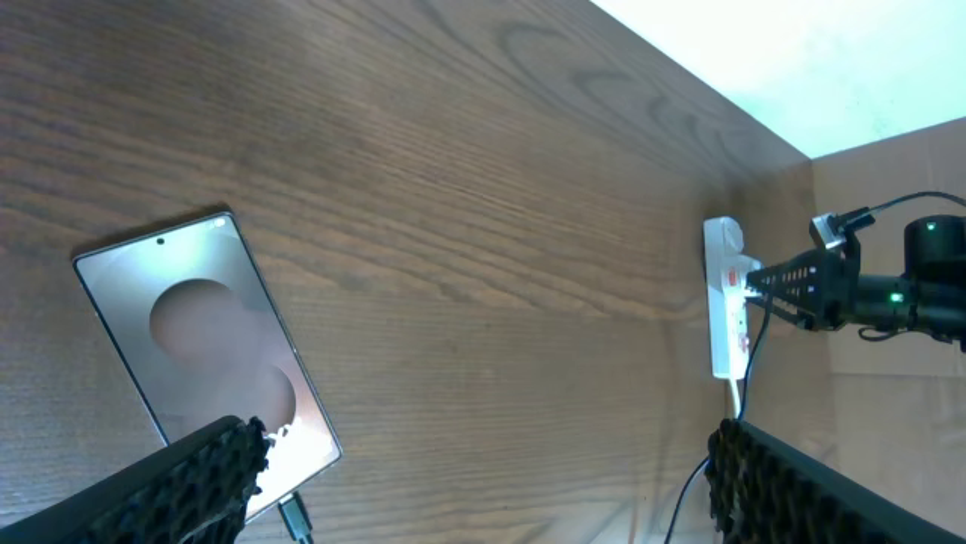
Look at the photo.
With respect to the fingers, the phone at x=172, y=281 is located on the left.
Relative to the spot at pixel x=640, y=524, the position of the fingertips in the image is higher.
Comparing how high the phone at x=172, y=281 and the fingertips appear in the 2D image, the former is higher.
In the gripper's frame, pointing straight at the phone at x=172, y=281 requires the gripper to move down.
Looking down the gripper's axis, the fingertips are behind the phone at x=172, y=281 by 15.6 cm.
